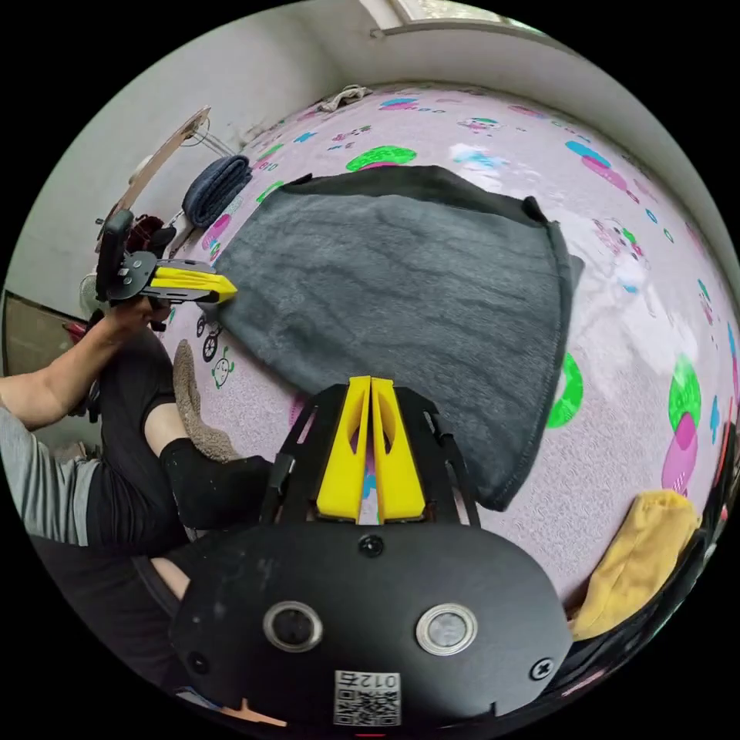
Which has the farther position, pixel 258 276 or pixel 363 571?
pixel 258 276

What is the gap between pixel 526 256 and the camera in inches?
5.74

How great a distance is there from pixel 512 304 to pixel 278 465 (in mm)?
184

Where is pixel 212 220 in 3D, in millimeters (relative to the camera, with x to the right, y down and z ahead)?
(-458, -459, 432)

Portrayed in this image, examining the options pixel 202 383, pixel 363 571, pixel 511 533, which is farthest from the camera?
pixel 202 383

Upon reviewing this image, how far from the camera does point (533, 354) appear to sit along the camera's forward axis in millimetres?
131

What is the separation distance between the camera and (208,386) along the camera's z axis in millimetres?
285

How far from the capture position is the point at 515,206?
0.17 m

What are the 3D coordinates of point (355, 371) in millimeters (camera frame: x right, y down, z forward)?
(-10, -5, 175)

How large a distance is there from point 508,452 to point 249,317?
0.29m

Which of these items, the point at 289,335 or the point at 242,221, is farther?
the point at 242,221

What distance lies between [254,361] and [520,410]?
289 millimetres

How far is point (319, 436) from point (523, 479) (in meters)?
0.15

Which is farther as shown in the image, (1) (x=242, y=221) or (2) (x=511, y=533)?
(1) (x=242, y=221)

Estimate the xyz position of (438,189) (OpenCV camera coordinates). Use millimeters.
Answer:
(82, -218, 188)

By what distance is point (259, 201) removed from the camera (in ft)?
1.19

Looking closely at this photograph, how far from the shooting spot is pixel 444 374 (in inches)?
5.97

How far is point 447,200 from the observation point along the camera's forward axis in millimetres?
185

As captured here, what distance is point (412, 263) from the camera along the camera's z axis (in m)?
0.18

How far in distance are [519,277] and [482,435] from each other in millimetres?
132

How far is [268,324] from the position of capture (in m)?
0.22

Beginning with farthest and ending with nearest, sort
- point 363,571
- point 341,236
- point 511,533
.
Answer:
point 341,236
point 511,533
point 363,571

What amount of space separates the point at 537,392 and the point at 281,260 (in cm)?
29.7
